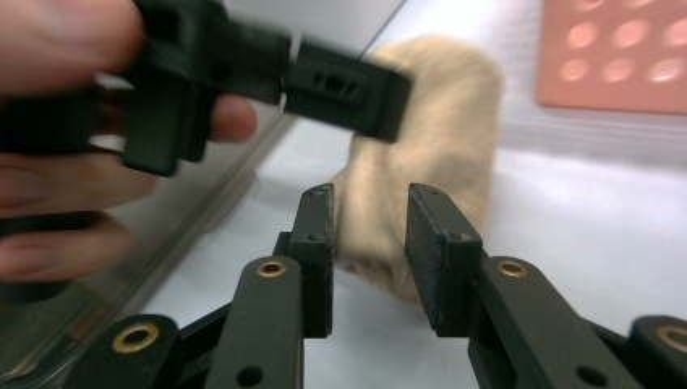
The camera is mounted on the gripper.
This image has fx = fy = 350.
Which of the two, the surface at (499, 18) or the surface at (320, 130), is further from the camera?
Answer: the surface at (499, 18)
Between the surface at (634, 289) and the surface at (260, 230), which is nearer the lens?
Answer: the surface at (634, 289)
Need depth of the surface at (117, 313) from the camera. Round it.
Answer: 15 centimeters
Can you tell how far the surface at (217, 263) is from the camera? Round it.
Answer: 16 centimeters
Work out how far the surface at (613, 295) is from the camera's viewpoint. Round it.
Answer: 11 centimeters
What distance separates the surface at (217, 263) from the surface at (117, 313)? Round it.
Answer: 5 centimeters
